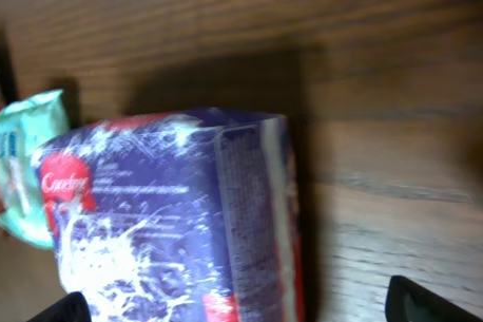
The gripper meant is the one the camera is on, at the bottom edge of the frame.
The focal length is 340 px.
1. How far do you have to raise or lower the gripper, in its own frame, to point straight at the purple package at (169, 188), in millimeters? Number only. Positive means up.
20
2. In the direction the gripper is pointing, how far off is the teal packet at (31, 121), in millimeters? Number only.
159
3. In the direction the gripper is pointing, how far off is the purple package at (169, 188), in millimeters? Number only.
40
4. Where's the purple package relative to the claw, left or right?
left
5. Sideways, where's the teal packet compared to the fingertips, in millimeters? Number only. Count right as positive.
-136
